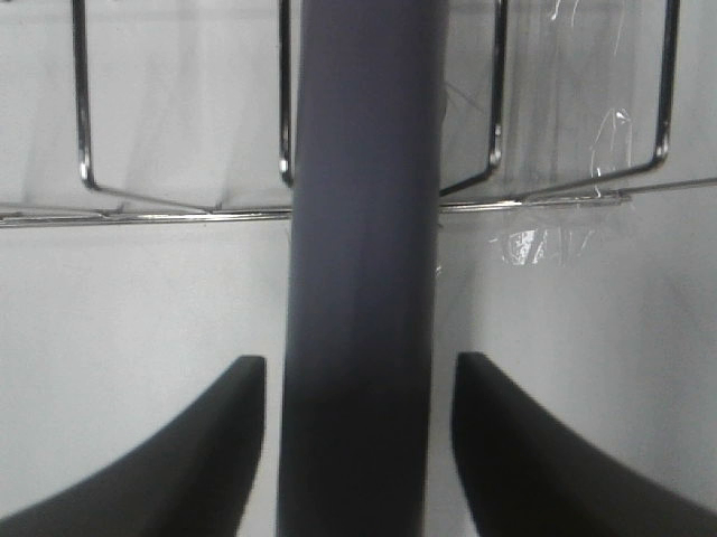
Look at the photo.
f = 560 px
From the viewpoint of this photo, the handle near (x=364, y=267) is 4.0 inches away.
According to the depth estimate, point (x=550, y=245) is 8.5 inches from the camera.
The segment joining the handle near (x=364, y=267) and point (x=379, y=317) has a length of 0.4 inches.
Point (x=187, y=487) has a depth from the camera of 2.8 inches.
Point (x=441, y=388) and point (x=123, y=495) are 6.5 inches apart.
